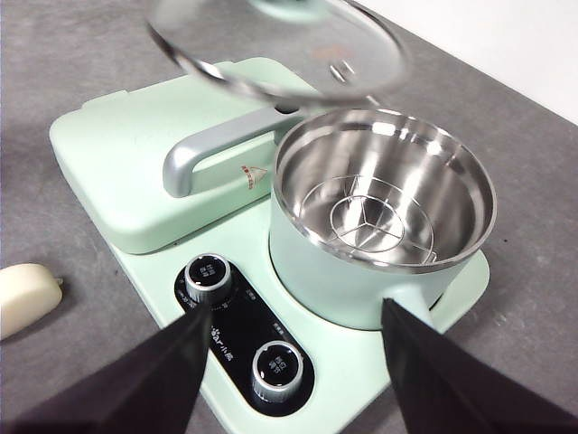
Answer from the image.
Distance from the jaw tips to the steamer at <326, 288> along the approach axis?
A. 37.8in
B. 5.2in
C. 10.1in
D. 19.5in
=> B. 5.2in
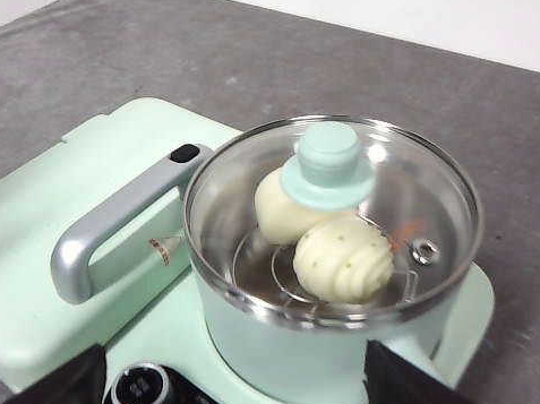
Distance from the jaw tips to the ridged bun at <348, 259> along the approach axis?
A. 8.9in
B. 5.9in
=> B. 5.9in
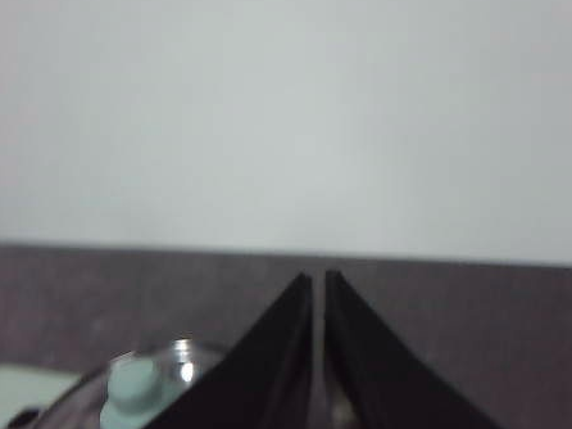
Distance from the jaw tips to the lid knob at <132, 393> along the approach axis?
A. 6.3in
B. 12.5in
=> A. 6.3in
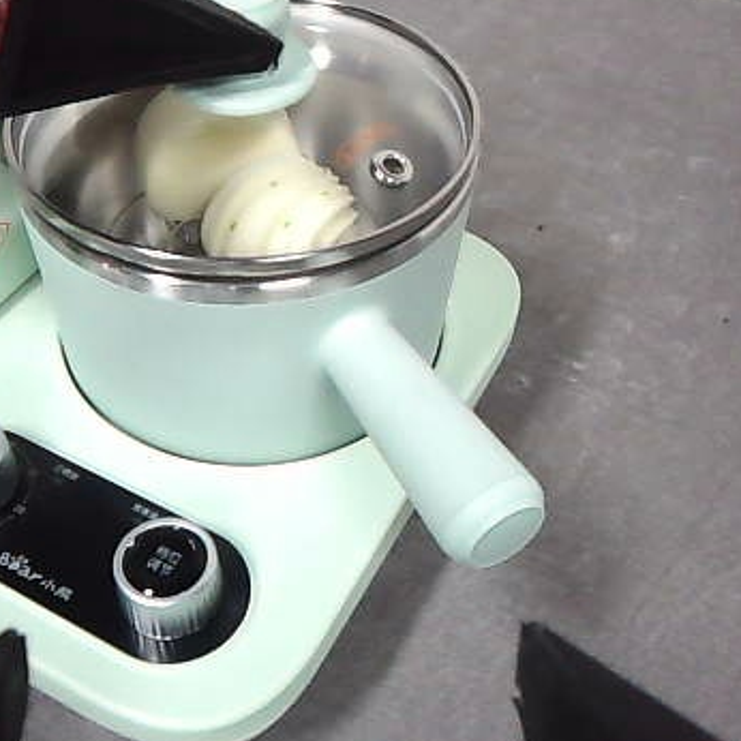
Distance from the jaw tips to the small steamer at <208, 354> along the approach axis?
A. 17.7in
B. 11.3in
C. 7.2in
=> C. 7.2in
